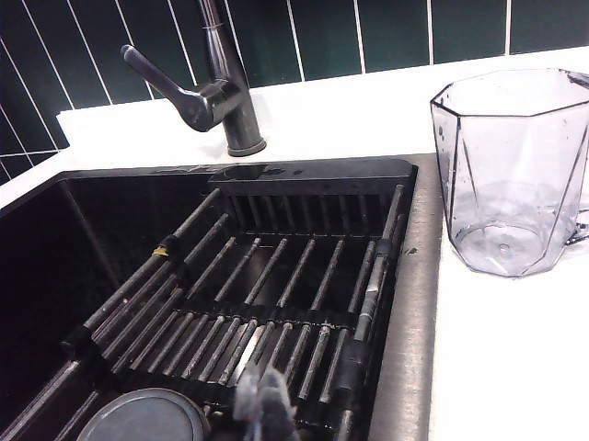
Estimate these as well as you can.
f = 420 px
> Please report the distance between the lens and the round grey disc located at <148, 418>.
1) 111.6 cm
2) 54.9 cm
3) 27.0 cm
3
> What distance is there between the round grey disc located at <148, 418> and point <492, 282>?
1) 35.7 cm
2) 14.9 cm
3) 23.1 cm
3
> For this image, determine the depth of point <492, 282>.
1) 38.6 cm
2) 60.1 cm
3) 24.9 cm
3
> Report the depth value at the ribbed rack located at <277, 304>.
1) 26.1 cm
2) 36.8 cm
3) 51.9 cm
2
